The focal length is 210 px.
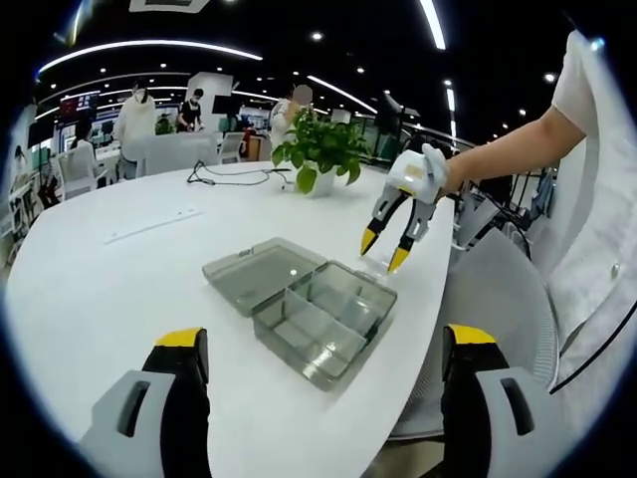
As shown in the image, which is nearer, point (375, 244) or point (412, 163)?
point (412, 163)

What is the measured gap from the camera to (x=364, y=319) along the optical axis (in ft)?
0.910

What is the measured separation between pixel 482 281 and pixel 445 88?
186.52 inches

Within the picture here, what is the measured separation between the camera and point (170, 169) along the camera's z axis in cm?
84.8

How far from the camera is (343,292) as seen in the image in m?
0.318

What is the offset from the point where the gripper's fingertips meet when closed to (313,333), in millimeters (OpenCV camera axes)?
(-16, 61, 128)

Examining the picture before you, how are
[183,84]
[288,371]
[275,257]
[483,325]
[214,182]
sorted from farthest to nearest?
1. [183,84]
2. [214,182]
3. [275,257]
4. [483,325]
5. [288,371]

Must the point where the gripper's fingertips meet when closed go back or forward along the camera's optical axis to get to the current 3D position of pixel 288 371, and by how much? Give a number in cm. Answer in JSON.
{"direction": "forward", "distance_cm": 7.4}

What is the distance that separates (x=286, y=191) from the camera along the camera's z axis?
750mm

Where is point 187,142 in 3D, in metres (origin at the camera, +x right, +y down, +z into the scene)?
(-0.755, -0.530, 0.901)

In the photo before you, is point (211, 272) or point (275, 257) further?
point (275, 257)

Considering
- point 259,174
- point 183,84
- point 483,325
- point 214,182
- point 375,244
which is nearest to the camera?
point 483,325

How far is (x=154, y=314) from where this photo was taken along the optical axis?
0.197 meters

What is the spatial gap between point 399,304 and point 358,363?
0.466 feet

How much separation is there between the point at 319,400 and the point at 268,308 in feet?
0.393

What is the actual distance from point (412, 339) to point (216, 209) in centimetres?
53.6

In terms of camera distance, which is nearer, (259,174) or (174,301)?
(174,301)

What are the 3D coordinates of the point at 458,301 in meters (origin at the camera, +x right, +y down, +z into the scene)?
(0.246, 0.115, 0.311)

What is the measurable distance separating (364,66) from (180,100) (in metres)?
4.600

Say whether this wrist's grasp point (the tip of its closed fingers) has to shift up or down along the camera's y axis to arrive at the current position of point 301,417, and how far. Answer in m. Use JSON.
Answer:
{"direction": "down", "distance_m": 0.113}

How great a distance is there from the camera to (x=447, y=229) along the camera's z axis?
73.7 centimetres

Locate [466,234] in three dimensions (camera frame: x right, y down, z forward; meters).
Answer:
(0.978, -0.024, 1.193)

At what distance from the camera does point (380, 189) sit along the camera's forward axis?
1.116 meters

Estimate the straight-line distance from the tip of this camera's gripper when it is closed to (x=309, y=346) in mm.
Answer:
131

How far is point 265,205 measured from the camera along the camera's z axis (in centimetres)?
59.1

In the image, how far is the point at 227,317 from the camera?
0.773 ft

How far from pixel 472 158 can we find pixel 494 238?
19.3 cm
